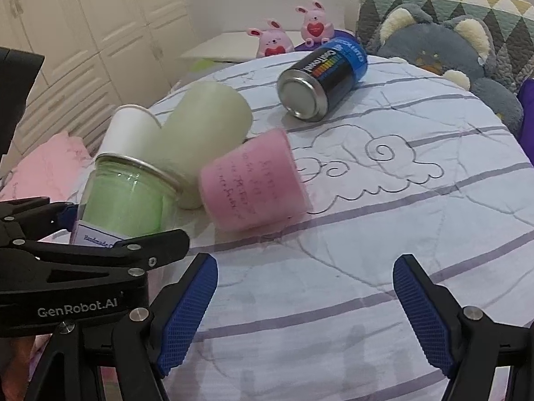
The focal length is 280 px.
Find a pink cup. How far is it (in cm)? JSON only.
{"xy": [252, 187], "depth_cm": 18.2}
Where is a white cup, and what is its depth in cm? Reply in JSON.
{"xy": [134, 128], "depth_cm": 26.1}
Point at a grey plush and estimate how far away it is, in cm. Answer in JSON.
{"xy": [430, 46], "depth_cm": 69.9}
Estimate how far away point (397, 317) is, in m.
0.148
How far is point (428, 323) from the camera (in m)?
0.077
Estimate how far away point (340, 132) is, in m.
0.281
